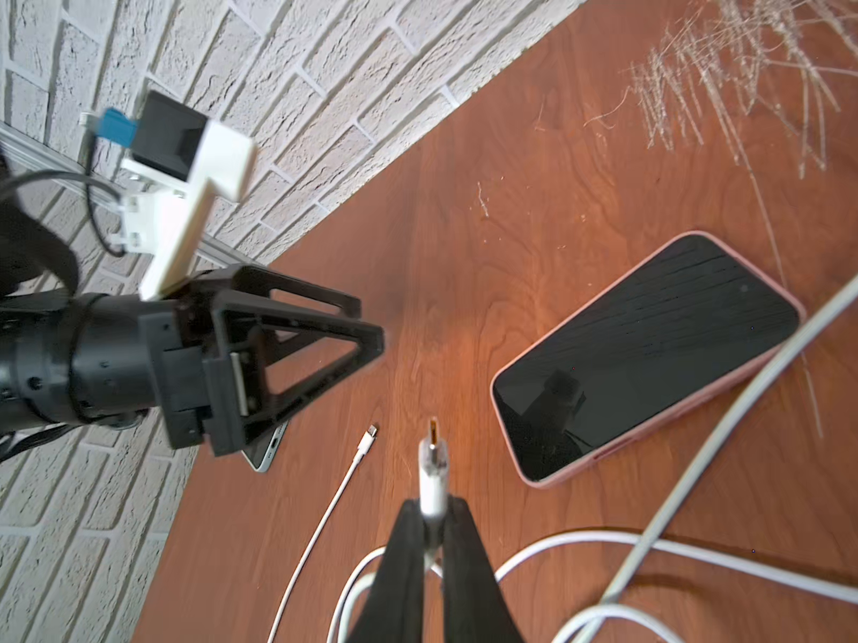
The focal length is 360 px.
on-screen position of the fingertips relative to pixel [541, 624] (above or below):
above
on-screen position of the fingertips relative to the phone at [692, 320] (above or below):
below
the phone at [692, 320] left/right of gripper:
right
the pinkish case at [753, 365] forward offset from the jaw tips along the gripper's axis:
8 cm
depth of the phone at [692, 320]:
19 cm
